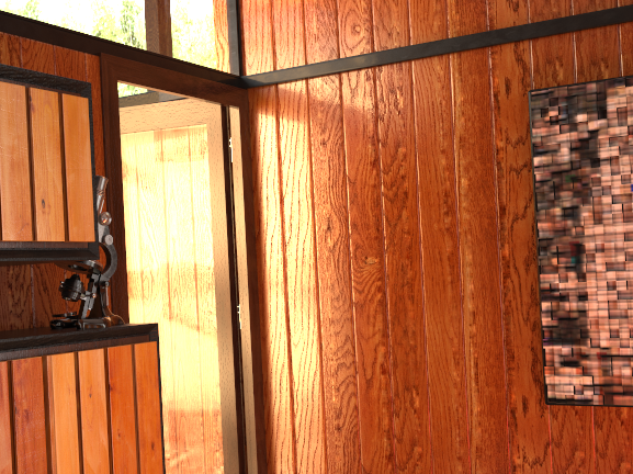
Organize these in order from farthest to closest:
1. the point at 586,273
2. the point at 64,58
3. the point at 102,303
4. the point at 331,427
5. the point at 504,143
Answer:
the point at 331,427
the point at 504,143
the point at 586,273
the point at 64,58
the point at 102,303

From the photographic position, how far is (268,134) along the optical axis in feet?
10.6

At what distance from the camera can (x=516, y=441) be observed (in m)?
2.82

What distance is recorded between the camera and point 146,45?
9.29 ft

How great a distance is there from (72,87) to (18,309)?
57cm

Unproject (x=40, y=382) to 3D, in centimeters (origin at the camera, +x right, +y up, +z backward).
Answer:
(-55, -29, -189)

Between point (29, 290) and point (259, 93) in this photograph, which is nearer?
point (29, 290)

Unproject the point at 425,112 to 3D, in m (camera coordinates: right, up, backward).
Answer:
(0.32, 0.37, -2.97)

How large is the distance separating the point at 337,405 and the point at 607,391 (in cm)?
84

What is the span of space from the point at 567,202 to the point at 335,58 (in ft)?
2.89

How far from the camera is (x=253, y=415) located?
3.17 metres

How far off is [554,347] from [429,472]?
0.56 meters

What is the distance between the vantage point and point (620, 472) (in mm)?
2690

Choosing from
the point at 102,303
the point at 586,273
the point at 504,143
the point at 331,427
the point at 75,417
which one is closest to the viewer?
the point at 75,417

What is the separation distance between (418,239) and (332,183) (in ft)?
1.11

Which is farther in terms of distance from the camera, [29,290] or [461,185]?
[461,185]

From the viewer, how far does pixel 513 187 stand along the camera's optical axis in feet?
9.31

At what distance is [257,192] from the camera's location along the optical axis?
3241mm

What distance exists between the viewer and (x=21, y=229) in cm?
187

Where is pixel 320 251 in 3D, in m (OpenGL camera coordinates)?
(0.01, -0.05, -3.12)

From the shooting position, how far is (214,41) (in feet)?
10.3

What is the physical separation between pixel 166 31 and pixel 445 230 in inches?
40.5

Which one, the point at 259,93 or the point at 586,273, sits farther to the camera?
the point at 259,93
